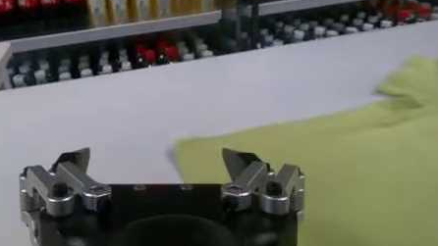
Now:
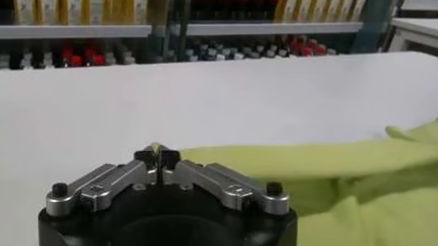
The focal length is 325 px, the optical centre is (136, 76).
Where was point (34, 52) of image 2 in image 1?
[110, 49]
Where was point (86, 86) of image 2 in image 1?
[166, 84]
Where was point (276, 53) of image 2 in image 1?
[365, 21]
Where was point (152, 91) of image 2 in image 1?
[229, 82]
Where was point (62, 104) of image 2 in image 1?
[146, 103]
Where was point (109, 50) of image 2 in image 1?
[181, 39]
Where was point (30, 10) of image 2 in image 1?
[103, 12]
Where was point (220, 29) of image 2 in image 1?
[296, 4]
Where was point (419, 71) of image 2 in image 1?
out of view
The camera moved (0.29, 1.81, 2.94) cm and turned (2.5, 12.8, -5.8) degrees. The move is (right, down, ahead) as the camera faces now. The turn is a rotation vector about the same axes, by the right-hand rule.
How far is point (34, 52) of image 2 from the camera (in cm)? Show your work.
In image 1: (110, 49)
Lens distortion: small
With the camera's turn undone = (110, 49) rotated by (-2.5, -12.8, 5.8) degrees = (37, 56)
Parallax in y = 56 - 52 = 4 px, too small to triangulate
Estimated depth ≈ 117.4 cm
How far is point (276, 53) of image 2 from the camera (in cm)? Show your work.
In image 1: (365, 21)
Lens distortion: small
With the camera's turn undone = (365, 21) rotated by (-2.5, -12.8, 5.8) degrees = (272, 58)
Parallax in y = 58 - 53 = 5 px, too small to triangulate
Estimated depth ≈ 144.2 cm
